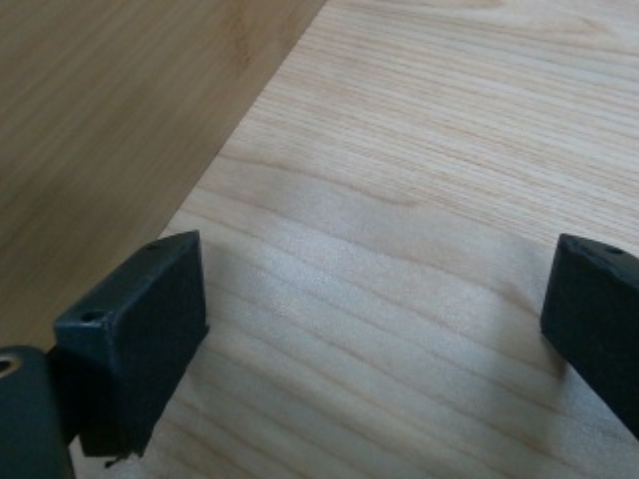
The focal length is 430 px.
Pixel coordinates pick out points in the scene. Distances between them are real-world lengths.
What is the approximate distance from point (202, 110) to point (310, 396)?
2.94 inches

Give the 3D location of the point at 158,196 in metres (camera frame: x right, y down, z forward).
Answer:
(-0.039, -0.011, 0.107)

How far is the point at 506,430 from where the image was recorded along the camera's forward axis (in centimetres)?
8.9

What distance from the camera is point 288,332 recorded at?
100mm

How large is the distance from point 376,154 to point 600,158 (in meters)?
0.064

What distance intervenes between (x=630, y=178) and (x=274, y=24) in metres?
0.111

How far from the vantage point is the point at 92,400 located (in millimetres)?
62

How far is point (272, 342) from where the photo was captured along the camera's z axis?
0.325 ft

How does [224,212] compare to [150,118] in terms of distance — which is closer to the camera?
[150,118]

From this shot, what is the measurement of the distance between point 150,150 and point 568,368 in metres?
0.105

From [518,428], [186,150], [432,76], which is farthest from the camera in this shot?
[432,76]

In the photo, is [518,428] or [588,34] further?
[588,34]

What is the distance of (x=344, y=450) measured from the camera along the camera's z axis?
0.088m

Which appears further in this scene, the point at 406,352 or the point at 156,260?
the point at 406,352

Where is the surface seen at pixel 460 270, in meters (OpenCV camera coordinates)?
(0.035, 0.008, 0.106)

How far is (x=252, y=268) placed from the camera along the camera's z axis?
10.8 centimetres

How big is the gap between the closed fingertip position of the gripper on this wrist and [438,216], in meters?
0.025

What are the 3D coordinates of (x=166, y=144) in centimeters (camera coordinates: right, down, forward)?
(-3.6, -2.2, 10.3)

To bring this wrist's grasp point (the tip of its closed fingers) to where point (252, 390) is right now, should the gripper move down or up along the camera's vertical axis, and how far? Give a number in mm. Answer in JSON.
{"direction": "down", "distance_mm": 24}

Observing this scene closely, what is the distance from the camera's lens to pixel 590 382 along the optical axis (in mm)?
76

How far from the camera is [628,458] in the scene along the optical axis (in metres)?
0.086

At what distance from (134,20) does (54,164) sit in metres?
0.031

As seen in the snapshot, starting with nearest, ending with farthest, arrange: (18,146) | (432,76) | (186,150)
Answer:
(18,146) → (186,150) → (432,76)

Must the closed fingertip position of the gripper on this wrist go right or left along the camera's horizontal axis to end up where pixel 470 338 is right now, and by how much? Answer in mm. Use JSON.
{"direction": "right", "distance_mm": 23}

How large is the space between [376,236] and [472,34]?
8.6 centimetres

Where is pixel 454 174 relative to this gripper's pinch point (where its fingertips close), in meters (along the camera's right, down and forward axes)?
(0.026, -0.027, 0.008)

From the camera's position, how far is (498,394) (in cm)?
9.2
